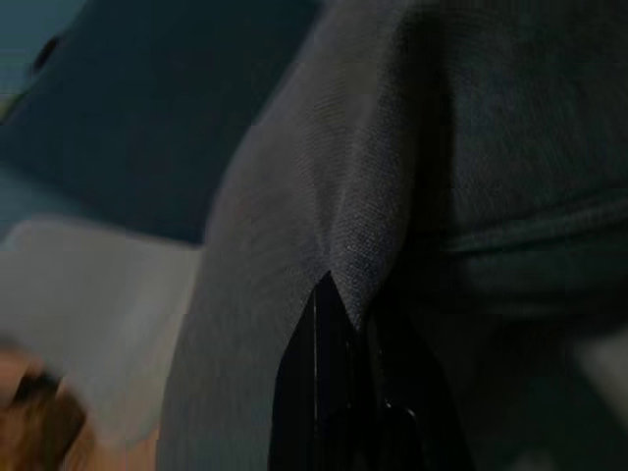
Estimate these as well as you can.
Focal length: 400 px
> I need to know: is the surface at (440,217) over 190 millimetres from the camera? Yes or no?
no
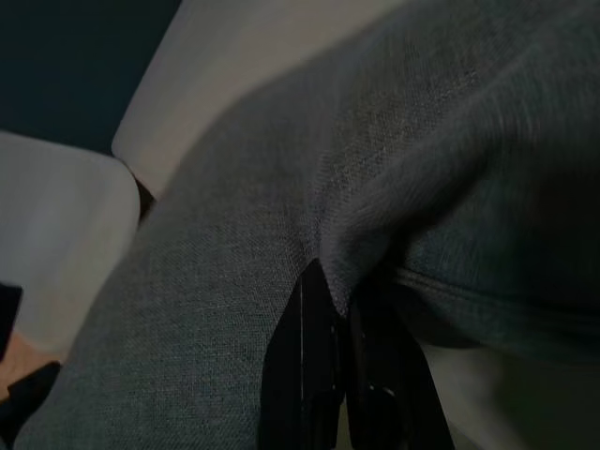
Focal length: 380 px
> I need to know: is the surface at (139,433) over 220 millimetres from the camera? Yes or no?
no
